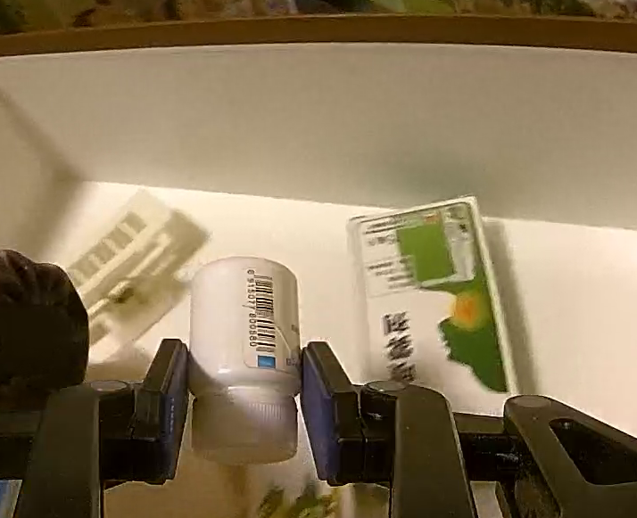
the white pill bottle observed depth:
13.6 cm
